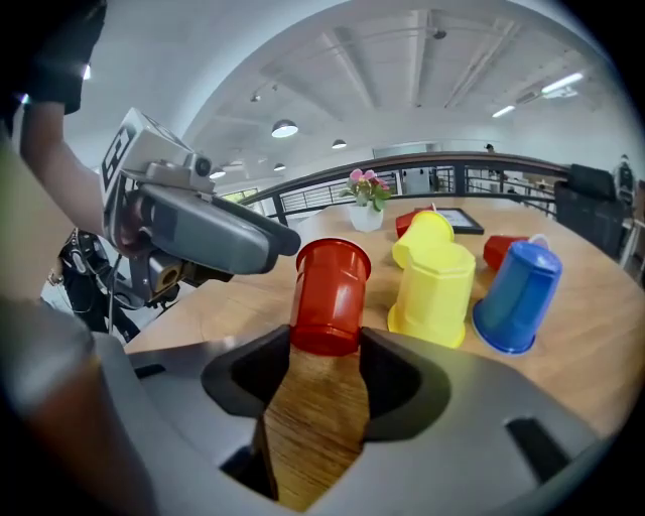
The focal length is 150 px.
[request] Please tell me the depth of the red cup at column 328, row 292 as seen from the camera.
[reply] 9.9 cm
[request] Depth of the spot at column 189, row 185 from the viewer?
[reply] 10.1 cm
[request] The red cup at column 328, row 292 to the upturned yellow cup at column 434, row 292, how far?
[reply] 7.0 cm
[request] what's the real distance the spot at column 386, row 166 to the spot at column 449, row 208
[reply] 47.7 cm
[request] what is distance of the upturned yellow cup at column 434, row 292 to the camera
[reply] 8.3 cm
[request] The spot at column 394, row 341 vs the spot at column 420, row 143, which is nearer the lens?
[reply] The spot at column 394, row 341
